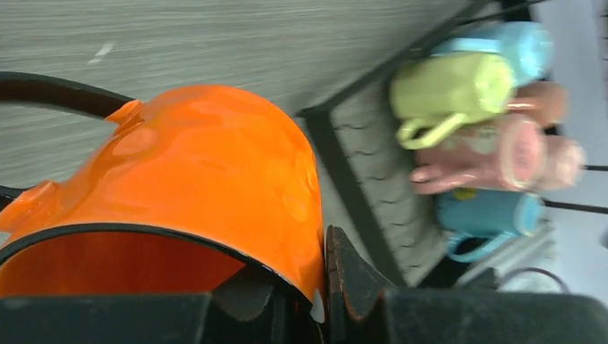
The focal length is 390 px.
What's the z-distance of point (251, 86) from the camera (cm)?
39.1cm
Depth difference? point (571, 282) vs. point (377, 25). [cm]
27.4cm
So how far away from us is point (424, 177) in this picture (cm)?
46.6cm
